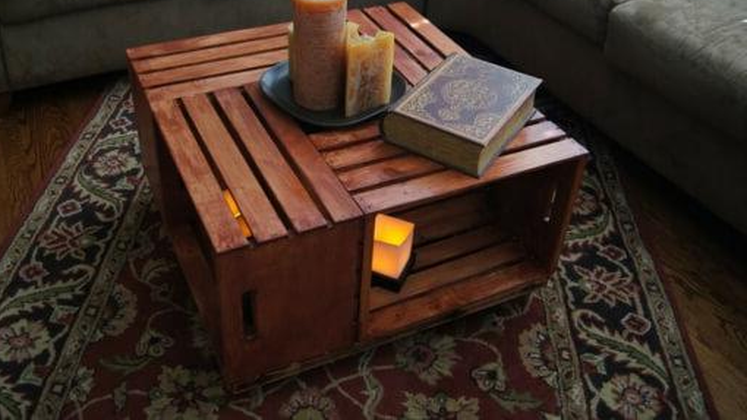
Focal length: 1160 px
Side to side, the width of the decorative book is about 0.8 ft.
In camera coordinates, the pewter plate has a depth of 7.6 ft.
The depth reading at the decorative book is 7.3 ft.
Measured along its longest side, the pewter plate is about 0.9 ft.
